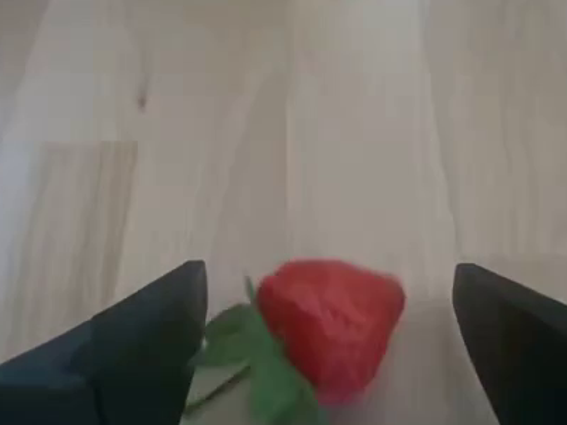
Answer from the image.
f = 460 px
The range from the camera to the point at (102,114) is 15.6 centimeters.
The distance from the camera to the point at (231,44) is 16.4 centimeters.
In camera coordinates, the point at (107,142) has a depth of 15.0 centimeters.
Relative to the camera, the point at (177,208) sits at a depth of 13.7 centimeters.
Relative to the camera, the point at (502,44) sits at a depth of 15.3 centimeters.
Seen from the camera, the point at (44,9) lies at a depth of 18.2 centimeters.
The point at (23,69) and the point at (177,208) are 8.8 centimeters apart.
